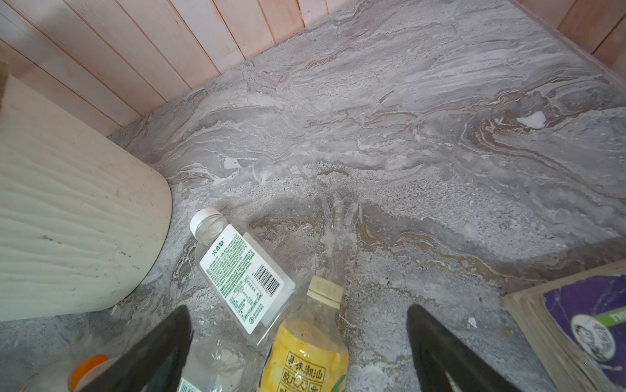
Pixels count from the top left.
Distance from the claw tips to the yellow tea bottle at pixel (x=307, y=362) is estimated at nine centimetres.
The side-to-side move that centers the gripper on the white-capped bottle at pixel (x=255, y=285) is four centimetres to the left.
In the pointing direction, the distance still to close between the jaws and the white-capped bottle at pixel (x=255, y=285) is nine centimetres.
